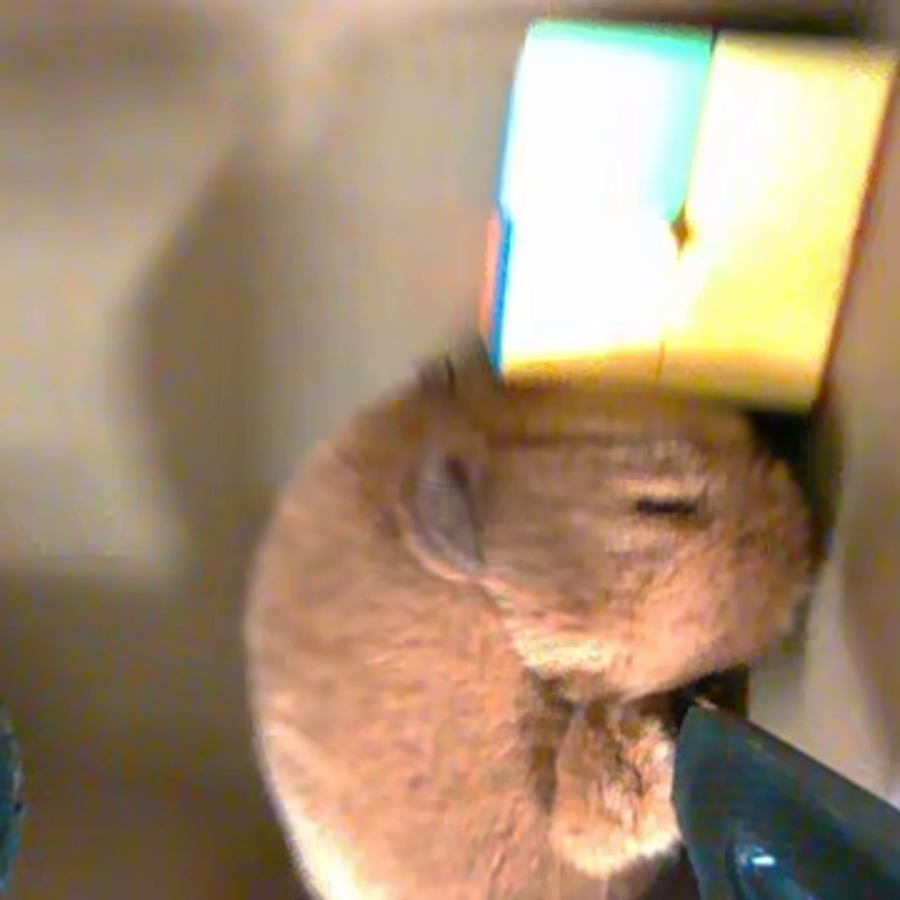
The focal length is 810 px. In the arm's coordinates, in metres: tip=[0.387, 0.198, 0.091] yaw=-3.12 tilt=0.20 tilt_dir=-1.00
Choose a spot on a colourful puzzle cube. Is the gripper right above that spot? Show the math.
Colourful puzzle cube: at (691, 141)
Where the gripper would land: (377, 633)
Error right in the image ≈ 0.043 m
Error up in the image ≈ 0.071 m
Image right, in the arm's axes = (cos(yaw), sin(yaw)) = (cos(-3.12), sin(-3.12)) = (-1.000, -0.022)
Image up, in the arm's axes = (-sin(yaw), cos(yaw)) = (0.022, -1.000)
Move = error right × image right + error up × image up = 0.043 × (-1.000, -0.022) + 0.071 × (0.022, -1.000) = (-0.041, -0.072) m
Target = tip + move = (0.387, 0.198) + (-0.041, -0.072) = (0.346, 0.126) m
Distance to move = √((-0.041)² + (-0.072)²) = 0.083 m
Lined up (within 0.02 m)? 0.083 ≥ 0.02, so no
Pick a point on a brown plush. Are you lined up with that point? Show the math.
Brown plush: at (533, 553)
Where the gripper would land: (377, 633)
Error right in the image ≈ 0.022 m
Error up in the image ≈ 0.015 m
Image right, in the arm's axes = (cos(yaw), sin(yaw)) = (cos(-3.12), sin(-3.12)) = (-1.000, -0.022)
Image up, in the arm's axes = (-sin(yaw), cos(yaw)) = (0.022, -1.000)
Move = error right × image right + error up × image up = 0.022 × (-1.000, -0.022) + 0.015 × (0.022, -1.000) = (-0.022, -0.015) m
Target = tip + move = (0.387, 0.198) + (-0.022, -0.015) = (0.365, 0.183) m
Distance to move = √((-0.022)² + (-0.015)²) = 0.027 m
Lined up (within 0.02 m)? 0.027 ≥ 0.02, so no
